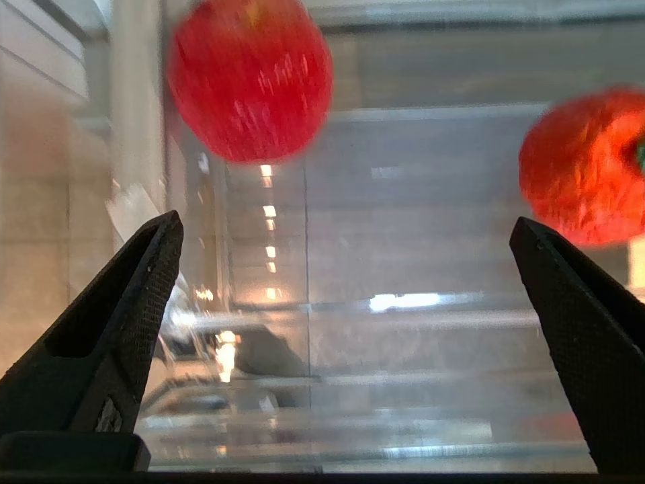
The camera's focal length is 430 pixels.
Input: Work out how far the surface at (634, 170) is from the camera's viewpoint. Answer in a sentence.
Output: The depth is 20.4 centimetres.
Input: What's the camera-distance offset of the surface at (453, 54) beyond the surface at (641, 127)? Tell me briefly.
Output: Roughly 11.9 centimetres.
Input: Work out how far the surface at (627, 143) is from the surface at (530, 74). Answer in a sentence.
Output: It's about 14.1 centimetres.
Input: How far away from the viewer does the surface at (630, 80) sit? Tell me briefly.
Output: Roughly 32.0 centimetres.
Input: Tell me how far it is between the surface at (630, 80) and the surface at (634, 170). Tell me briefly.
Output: Estimated: 16.3 centimetres.
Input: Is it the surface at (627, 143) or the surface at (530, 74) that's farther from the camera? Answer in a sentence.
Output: The surface at (530, 74) is more distant.
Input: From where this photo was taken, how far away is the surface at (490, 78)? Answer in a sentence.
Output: The surface at (490, 78) sits about 32.0 centimetres away.
